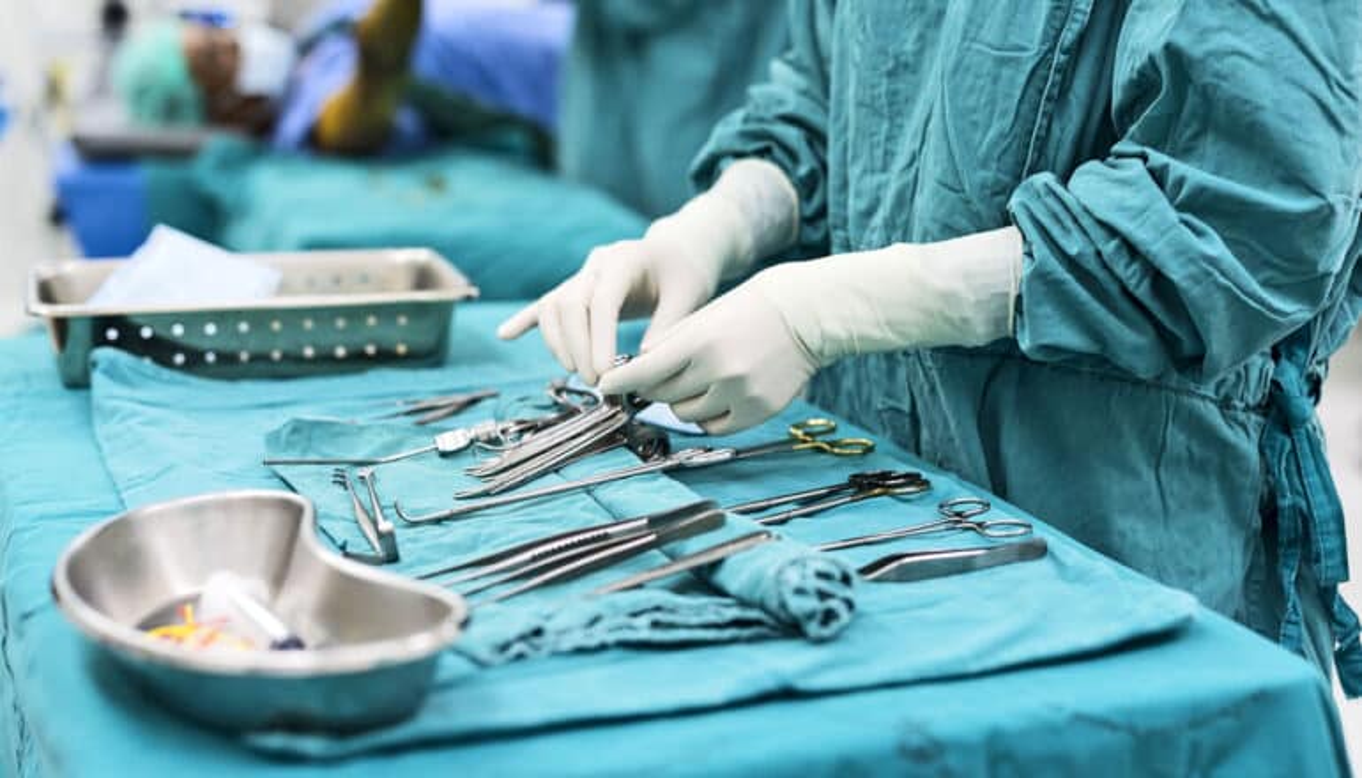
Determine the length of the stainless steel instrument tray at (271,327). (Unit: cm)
29.6
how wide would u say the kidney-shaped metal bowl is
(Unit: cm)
10.6
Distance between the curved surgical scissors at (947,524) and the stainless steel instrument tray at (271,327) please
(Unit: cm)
51.1
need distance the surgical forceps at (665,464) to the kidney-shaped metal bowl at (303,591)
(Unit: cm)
26.8
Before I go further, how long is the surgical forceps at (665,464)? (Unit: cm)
28.0
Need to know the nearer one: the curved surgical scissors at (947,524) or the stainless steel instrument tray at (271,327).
curved surgical scissors
